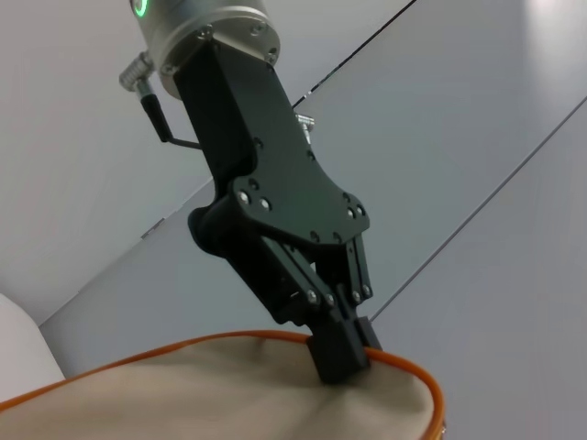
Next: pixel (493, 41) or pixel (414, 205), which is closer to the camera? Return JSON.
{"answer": "pixel (414, 205)"}
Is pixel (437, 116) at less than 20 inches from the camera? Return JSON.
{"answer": false}
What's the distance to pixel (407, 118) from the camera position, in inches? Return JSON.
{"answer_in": 30.9}
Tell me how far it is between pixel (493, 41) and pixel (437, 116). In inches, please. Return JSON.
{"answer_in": 6.3}
